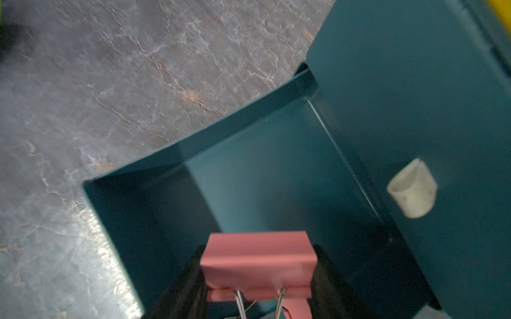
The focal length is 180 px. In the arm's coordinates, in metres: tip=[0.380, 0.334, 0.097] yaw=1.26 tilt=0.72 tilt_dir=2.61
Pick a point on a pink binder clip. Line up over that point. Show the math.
Pink binder clip: at (258, 262)
Spot straight below the gripper: (258, 257)
Error right in the picture: about -0.005 m
Error up in the picture: about 0.005 m, after correcting for the viewing angle (in raw pixels, the point is below the landing spot)
Picture right, in the arm's axes = (cos(yaw), sin(yaw)) = (cos(1.26), sin(1.26)) = (0.306, 0.952)
Picture up, in the arm's axes = (-sin(yaw), cos(yaw)) = (-0.952, 0.306)
Move = error right * picture right + error up * picture up = -0.005 * (0.306, 0.952) + 0.005 * (-0.952, 0.306) = (-0.006, -0.003) m
Target = tip + move = (0.380, 0.334) + (-0.006, -0.003) = (0.374, 0.331) m
Distance to move = sqrt((-0.006)^2 + (-0.003)^2) = 0.007 m
Lined up before moving (within 0.02 m)? 0.007 < 0.02, so yes
